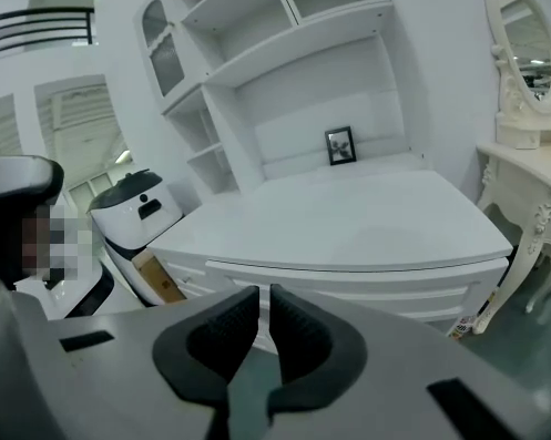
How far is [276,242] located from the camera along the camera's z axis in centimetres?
38.8

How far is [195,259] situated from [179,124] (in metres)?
0.728

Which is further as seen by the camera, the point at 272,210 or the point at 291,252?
the point at 272,210

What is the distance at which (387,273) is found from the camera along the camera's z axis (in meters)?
0.244

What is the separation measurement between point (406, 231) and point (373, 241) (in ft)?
0.236

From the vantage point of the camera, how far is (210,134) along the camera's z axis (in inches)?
35.81

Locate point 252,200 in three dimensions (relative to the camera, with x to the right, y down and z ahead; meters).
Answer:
(-0.098, -0.084, 0.701)

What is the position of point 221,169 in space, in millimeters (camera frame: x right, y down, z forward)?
(-348, -325, 1011)

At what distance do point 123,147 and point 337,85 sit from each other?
5766mm

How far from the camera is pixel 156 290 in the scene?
73.5 centimetres

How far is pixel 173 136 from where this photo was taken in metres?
0.731

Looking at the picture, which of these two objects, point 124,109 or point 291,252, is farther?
point 124,109

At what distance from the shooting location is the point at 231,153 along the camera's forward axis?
684mm

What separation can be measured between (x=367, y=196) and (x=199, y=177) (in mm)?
815

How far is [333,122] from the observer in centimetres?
68.3

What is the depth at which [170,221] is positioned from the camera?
1.102 m

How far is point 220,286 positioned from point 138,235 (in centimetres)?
79.9

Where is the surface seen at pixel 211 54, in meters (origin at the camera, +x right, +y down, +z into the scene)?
(-0.298, -0.784, 0.550)

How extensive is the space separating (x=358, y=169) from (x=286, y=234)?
0.453m

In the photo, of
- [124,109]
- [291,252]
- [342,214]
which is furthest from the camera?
[124,109]

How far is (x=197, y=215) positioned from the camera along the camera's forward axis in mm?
737

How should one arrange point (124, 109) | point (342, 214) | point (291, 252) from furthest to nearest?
point (124, 109) > point (342, 214) > point (291, 252)

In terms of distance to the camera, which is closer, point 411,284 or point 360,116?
point 411,284
